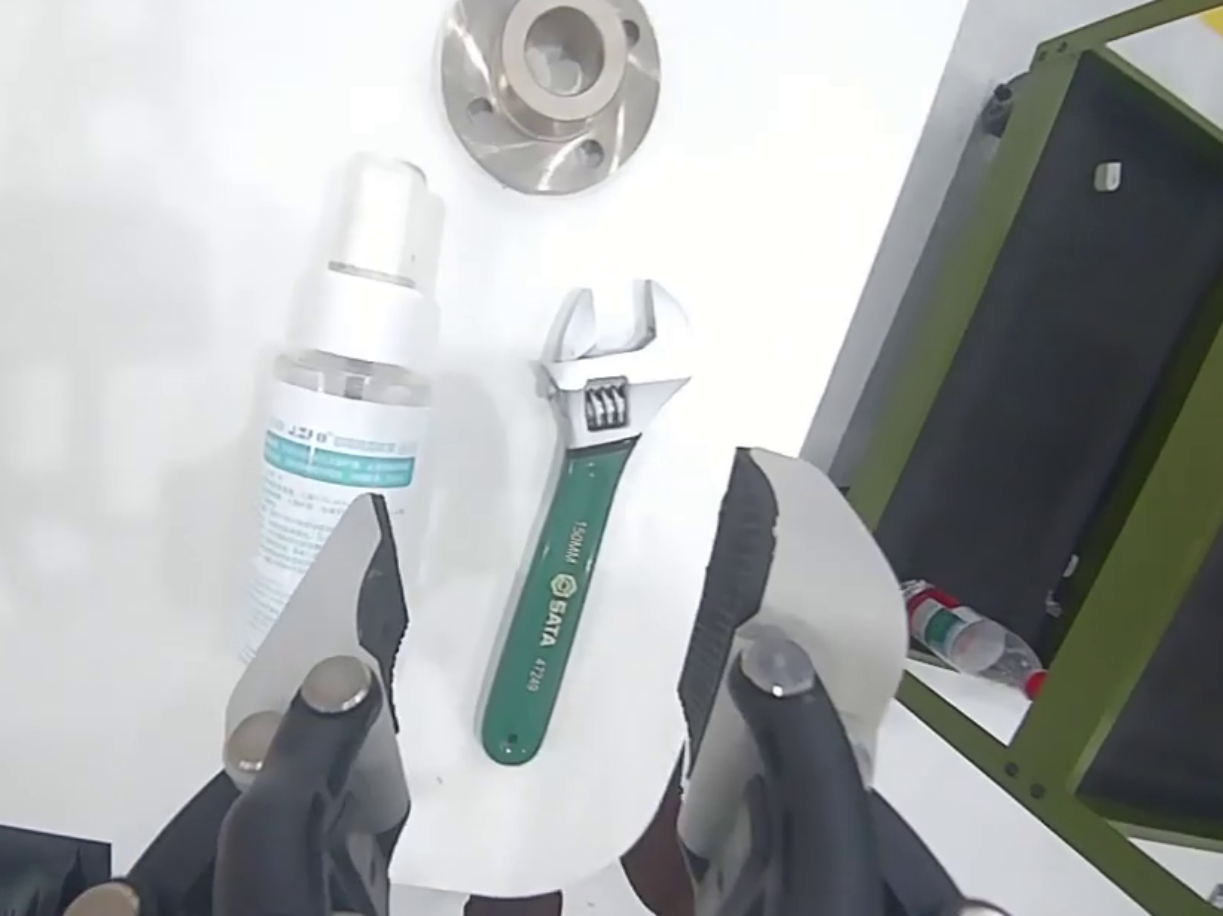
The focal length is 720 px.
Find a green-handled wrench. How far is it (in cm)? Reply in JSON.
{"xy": [606, 399], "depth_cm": 20.4}
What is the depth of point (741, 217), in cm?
20.3
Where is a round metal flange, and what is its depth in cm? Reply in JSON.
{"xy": [552, 66], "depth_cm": 17.6}
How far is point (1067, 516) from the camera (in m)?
0.839
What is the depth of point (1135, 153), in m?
0.729
